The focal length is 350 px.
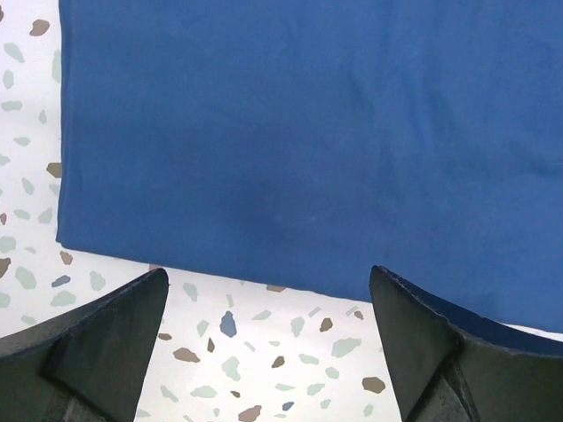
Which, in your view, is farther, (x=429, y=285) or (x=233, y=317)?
(x=233, y=317)

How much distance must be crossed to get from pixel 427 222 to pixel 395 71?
0.326 ft

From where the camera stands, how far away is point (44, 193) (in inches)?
9.68

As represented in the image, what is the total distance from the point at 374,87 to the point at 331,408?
24.1 centimetres

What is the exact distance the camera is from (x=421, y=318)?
3.69 inches

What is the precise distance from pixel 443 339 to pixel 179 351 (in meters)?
0.23

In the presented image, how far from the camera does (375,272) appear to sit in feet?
0.46

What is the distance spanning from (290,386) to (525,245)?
200 mm

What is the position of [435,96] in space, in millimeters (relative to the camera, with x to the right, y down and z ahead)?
(97, -72, 215)

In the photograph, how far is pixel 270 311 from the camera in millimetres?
257

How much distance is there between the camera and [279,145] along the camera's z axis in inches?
8.87

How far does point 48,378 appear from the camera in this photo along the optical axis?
0.238ft

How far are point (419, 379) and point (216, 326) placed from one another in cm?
19.2

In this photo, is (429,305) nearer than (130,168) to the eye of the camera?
Yes

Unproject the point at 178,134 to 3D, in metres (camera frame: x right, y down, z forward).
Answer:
(-0.068, -0.050, 0.228)

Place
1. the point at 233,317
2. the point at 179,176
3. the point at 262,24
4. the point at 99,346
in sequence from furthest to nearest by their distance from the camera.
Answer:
the point at 233,317 → the point at 179,176 → the point at 262,24 → the point at 99,346

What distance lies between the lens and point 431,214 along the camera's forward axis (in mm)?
228

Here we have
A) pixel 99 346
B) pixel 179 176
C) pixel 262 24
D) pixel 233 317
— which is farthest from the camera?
pixel 233 317

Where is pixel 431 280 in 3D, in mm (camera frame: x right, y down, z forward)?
(104, 48, 236)

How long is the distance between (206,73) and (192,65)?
0.033 feet

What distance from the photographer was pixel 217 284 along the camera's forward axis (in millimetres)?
255

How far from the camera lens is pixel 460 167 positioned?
222 mm

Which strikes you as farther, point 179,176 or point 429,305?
point 179,176
